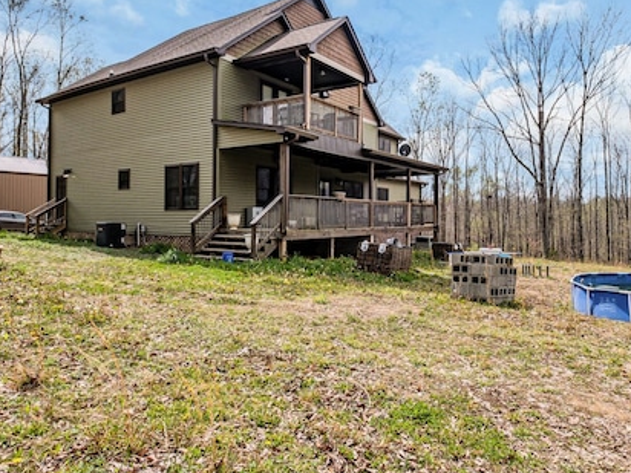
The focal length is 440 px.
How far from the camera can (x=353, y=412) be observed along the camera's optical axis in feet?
13.0

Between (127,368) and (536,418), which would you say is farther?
(127,368)

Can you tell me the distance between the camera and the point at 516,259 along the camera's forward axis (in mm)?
22304

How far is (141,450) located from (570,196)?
102 feet

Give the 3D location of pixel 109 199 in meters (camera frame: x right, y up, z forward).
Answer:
(-7.72, 1.47, 18.31)

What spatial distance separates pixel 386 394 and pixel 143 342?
3.01 metres

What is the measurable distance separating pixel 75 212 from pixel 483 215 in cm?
2808

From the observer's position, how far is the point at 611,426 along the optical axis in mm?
3688

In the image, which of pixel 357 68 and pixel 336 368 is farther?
pixel 357 68

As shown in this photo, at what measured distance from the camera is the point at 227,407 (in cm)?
400

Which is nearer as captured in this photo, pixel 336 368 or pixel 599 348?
pixel 336 368

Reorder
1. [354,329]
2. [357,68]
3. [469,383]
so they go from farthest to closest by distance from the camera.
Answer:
[357,68] → [354,329] → [469,383]

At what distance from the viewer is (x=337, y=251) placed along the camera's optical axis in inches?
669

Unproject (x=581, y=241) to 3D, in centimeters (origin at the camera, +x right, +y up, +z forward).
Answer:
(1594, -31, 2426)

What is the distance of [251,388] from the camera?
4.44 meters

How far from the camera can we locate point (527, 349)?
580 centimetres

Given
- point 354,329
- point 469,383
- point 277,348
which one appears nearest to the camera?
point 469,383

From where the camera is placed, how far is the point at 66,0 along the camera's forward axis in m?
32.6

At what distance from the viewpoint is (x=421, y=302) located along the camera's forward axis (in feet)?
29.0

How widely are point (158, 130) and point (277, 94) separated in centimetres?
442

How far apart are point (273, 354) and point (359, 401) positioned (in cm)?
148

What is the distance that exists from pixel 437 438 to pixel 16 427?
10.3ft

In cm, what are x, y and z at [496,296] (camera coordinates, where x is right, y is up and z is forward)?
(386, -127, 890)
